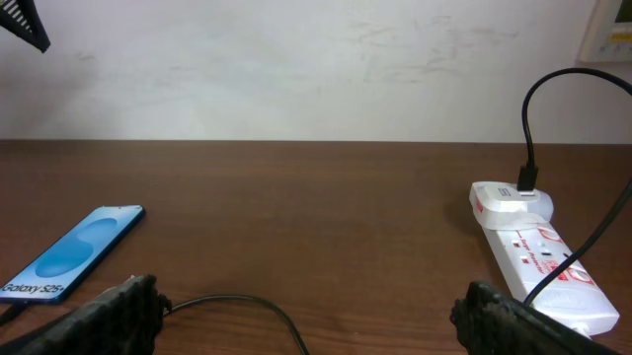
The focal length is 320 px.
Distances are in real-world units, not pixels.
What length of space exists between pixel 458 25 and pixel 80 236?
2.019 feet

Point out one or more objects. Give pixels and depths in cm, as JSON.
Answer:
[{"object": "white socket", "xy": [523, 247], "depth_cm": 30.9}]

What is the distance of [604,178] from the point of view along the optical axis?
1.517 feet

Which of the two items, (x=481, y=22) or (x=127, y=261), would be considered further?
(x=481, y=22)

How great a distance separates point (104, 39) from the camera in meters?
0.60

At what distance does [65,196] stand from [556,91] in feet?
2.68

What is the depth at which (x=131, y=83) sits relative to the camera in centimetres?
63.2

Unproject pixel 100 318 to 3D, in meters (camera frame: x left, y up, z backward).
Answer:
(0.047, -0.031, -0.070)

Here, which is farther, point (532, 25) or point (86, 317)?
point (532, 25)

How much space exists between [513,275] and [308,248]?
0.20 meters

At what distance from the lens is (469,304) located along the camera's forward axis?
0.09 meters

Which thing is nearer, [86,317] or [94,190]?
[86,317]

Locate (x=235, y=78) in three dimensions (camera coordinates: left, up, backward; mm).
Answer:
(145, 184, -598)

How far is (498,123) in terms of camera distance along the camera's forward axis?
0.57 m

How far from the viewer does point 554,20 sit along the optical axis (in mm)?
483

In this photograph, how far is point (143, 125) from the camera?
675 mm

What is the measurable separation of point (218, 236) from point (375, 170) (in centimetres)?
26.5

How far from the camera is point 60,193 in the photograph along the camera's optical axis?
1.658 ft
